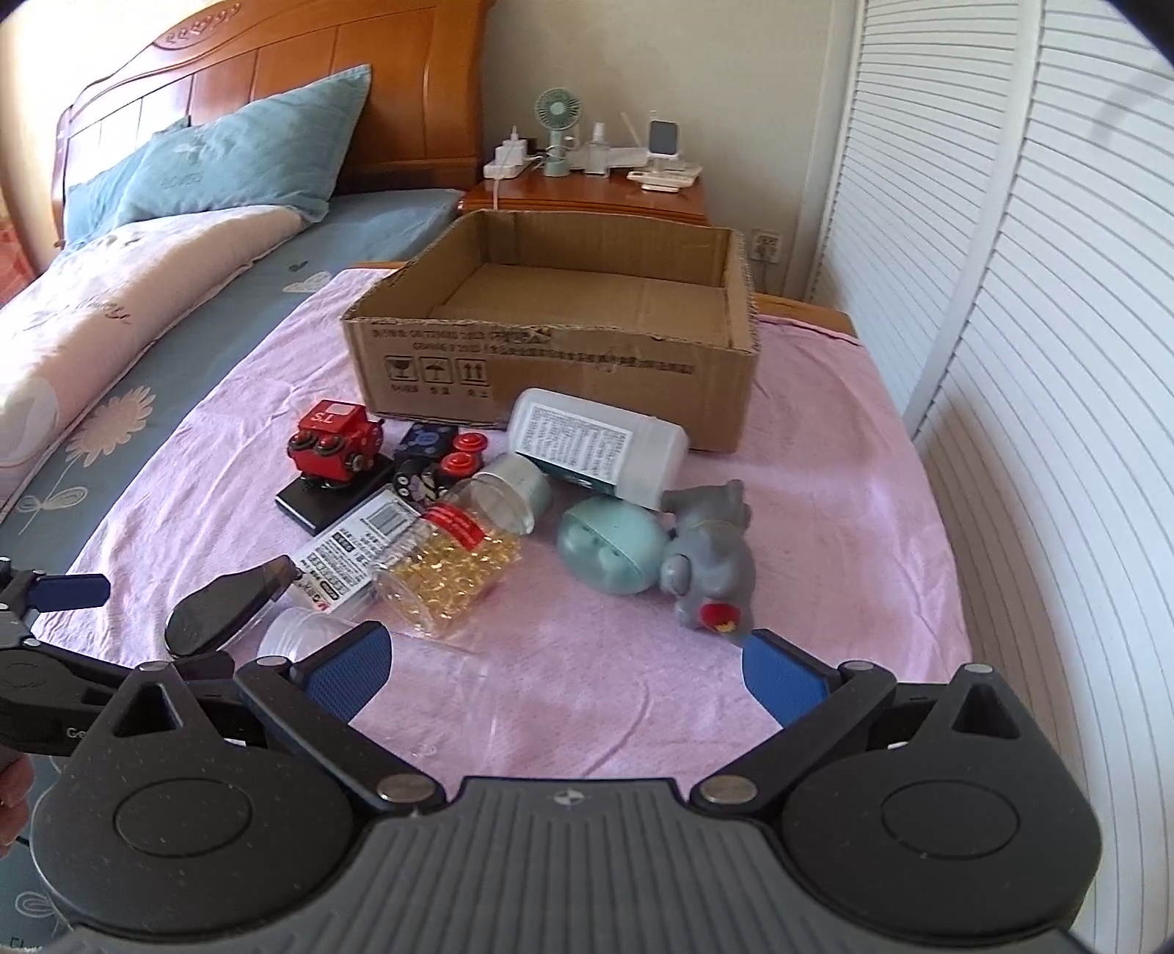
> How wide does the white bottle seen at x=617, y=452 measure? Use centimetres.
4.1 cm
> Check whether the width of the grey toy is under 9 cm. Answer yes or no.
Yes
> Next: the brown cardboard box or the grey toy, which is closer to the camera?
The grey toy
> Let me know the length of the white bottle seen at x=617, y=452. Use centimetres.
8.7 cm
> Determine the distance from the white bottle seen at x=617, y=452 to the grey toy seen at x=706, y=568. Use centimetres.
7.1 cm
